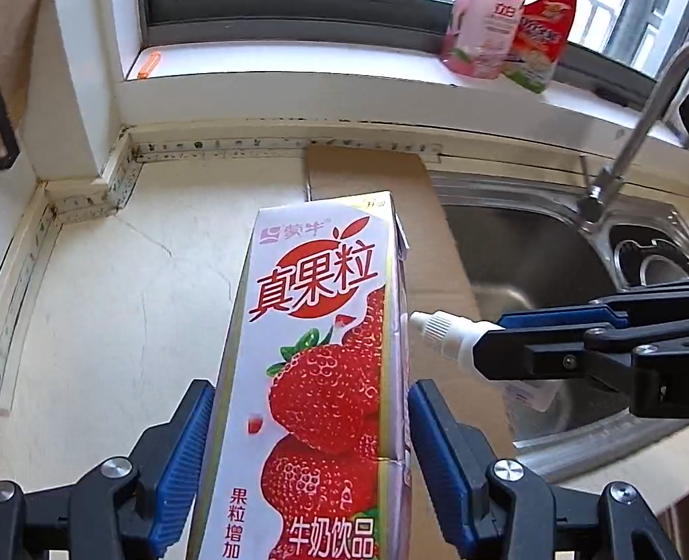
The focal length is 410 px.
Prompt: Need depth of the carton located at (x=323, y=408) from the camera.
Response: ~10.0 cm

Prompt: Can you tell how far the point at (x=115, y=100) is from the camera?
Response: ~43.3 cm

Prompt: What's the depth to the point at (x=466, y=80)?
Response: ~52.8 cm

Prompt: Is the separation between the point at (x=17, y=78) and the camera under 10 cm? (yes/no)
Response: no

